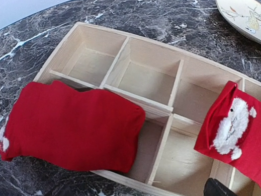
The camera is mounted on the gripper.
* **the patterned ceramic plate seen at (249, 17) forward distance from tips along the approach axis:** 30.5 cm.
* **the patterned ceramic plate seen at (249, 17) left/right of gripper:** Right.
